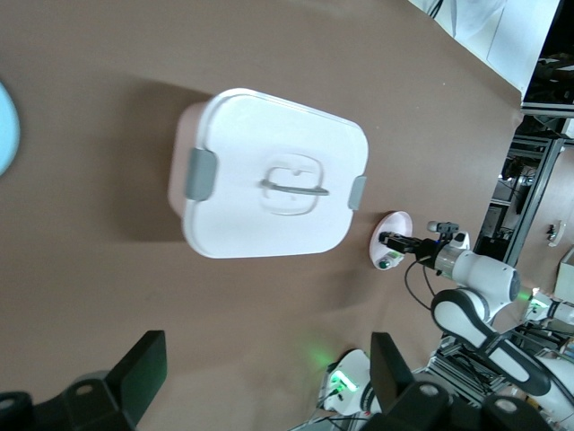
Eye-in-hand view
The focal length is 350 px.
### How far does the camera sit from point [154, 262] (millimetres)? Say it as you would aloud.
Six hundred six millimetres

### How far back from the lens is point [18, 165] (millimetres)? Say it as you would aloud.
Four hundred forty-nine millimetres

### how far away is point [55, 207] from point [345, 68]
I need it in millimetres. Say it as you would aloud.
Five hundred ninety-nine millimetres

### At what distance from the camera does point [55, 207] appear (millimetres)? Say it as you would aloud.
Four hundred eighty-seven millimetres

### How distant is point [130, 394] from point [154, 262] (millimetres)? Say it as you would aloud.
Five hundred twenty millimetres

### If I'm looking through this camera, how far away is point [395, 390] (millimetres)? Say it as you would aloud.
One hundred fourteen millimetres

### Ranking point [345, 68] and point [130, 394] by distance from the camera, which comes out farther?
Point [345, 68]

